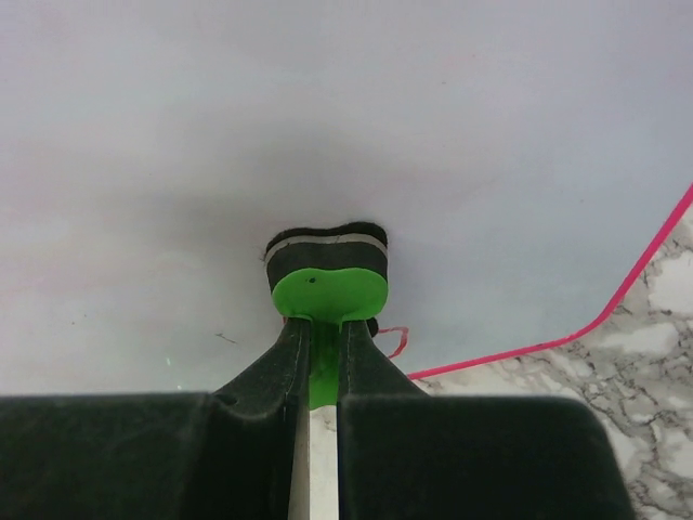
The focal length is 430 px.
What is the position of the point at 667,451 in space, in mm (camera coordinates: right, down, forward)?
(178, 105, 235)

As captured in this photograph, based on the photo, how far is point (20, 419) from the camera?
32 millimetres

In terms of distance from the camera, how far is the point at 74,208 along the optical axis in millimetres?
124

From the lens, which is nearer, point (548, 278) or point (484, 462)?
point (484, 462)

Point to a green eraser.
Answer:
(328, 290)

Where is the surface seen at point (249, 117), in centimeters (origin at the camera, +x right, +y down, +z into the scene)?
(-2.5, -3.7, 10.8)

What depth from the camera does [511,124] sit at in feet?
0.386

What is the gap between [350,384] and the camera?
0.262 feet

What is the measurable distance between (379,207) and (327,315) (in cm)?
3.7

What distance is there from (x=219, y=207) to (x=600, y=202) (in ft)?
0.427

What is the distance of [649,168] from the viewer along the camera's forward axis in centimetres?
14.1

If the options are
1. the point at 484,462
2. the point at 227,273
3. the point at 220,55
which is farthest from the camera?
the point at 227,273

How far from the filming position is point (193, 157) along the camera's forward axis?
0.115 m

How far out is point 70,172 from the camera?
115 millimetres

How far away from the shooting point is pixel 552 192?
0.142m

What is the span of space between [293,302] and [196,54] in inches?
2.77

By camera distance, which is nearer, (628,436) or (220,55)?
(220,55)

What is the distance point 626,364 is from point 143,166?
0.834 feet
